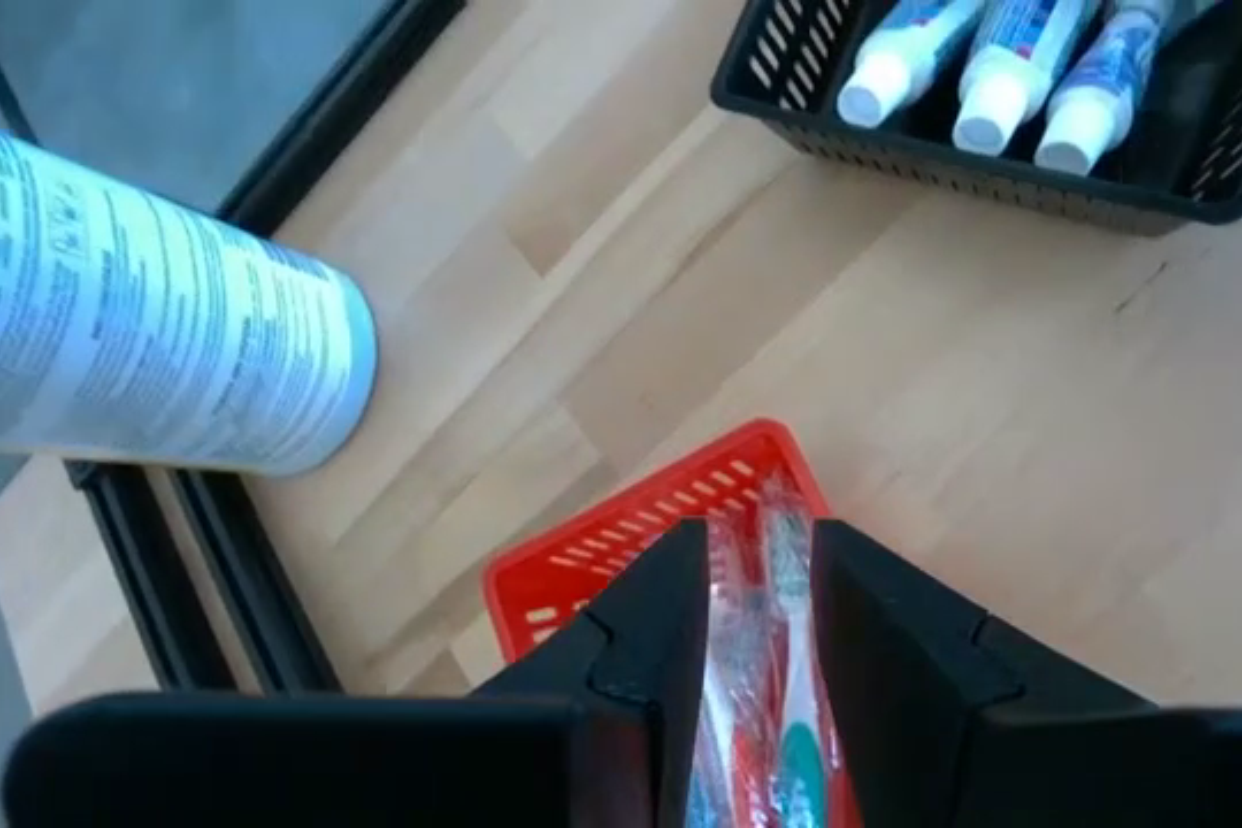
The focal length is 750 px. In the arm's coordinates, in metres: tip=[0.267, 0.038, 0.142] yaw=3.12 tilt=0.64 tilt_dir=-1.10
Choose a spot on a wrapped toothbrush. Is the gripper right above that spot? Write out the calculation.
Wrapped toothbrush: pixel (750, 693)
Going straight down, the gripper lands at: (873, 562)
Offset right in the picture ≈ -0.033 m
Offset up in the picture ≈ -0.038 m
Picture right, in the arm's axes = (cos(yaw), sin(yaw)) = (cos(3.12), sin(3.12)) = (-1.000, 0.022)
Picture up, in the arm's axes = (-sin(yaw), cos(yaw)) = (-0.022, -1.000)
Move = offset right × picture right + offset up × picture up = -0.033 × (-1.000, 0.022) + (-0.038) × (-0.022, -1.000) = (0.034, 0.037) m
New position = tip + move = (0.267, 0.038) + (0.034, 0.037) = (0.301, 0.075) m
Length of the move = √(0.034² + 0.037²) = 0.050 m
Lined up (within 0.02 m)? 0.050 ≥ 0.02, so no
